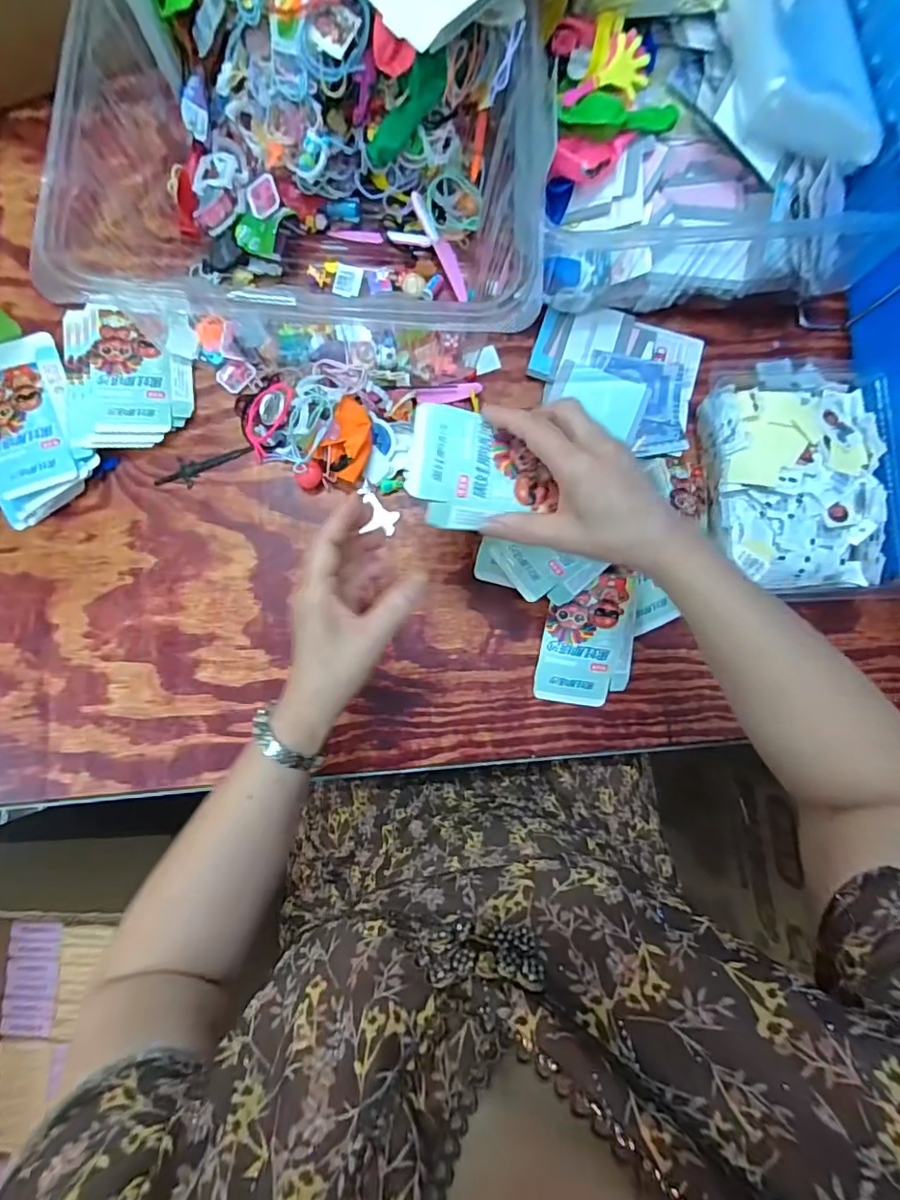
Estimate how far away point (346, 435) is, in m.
0.481
